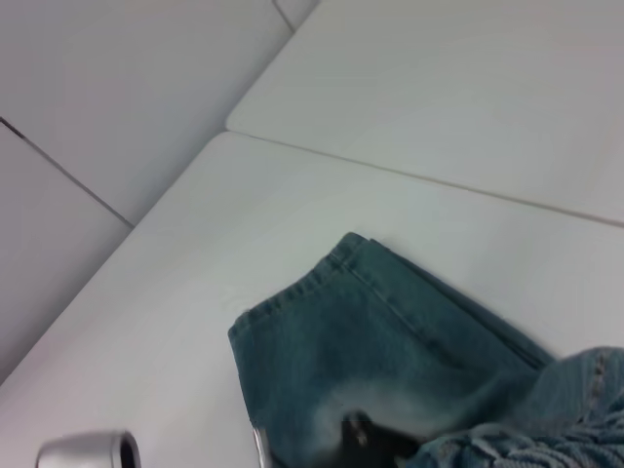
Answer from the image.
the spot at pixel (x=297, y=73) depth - 0.837 metres.
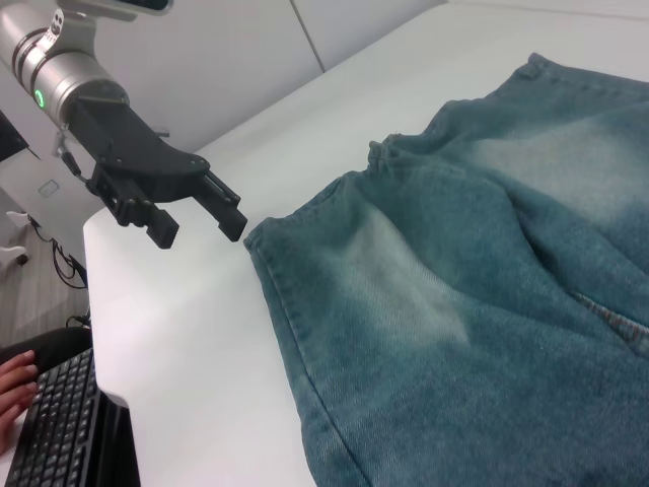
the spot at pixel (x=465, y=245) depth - 0.405 metres.
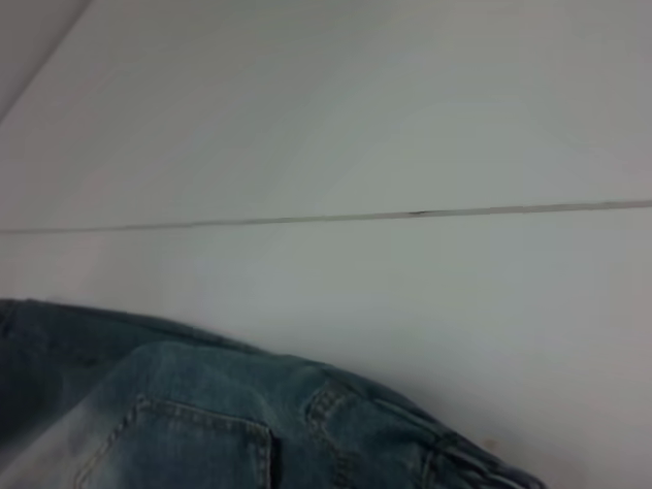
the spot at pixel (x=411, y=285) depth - 0.378 metres.
